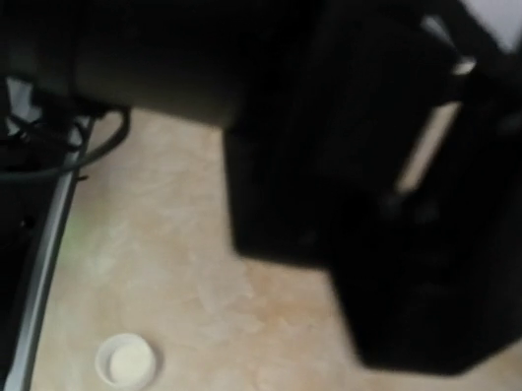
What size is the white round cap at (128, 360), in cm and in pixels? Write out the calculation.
Actual size ~ 3.1 cm
Edge pixels: (106, 383), (147, 342)
Size in pixels = sqrt((147 - 106)**2 + (383 - 342)**2) = 58 px
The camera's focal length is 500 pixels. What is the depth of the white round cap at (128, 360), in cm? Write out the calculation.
Depth = focal length * actual size / size in pixels = 500 * 3.1 / 58 = 26.7 cm
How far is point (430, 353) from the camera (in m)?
0.067
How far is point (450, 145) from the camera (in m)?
0.066
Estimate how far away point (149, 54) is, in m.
0.073
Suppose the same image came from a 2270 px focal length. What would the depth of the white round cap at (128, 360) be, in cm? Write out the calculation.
Depth = focal length * actual size / size in pixels = 2270 * 3.1 / 58 = 121.3 cm
